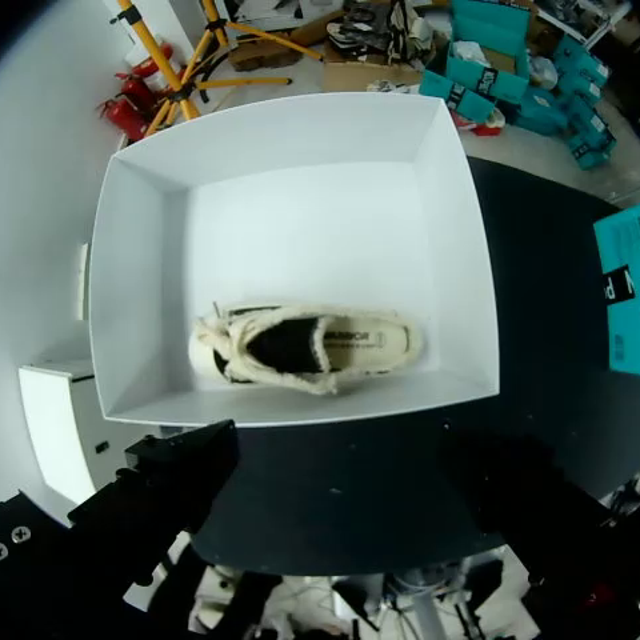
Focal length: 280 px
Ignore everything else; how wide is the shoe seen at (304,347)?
7.5 cm
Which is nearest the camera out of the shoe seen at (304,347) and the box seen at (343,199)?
The shoe
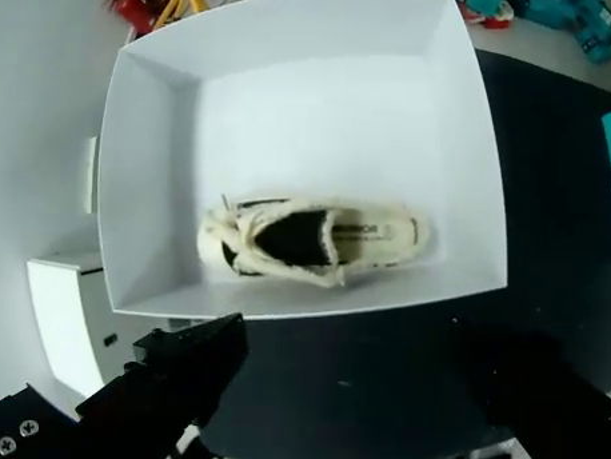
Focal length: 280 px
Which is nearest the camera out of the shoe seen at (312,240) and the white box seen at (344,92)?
The shoe
